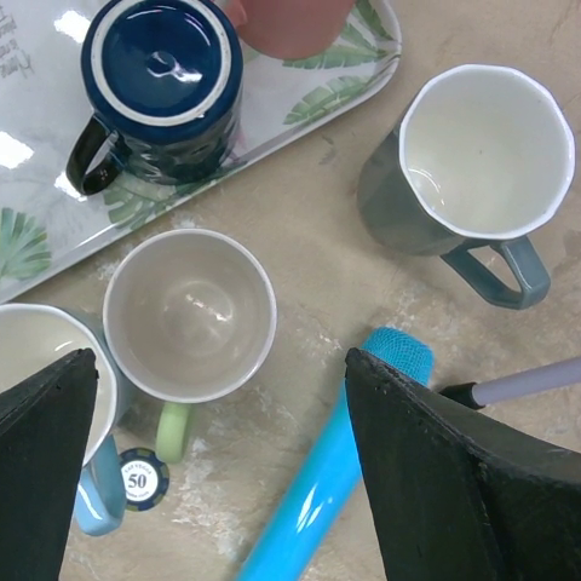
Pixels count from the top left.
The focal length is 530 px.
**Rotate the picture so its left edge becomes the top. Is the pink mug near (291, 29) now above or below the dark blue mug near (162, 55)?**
below

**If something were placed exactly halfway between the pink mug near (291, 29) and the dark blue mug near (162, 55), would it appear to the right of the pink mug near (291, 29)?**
no

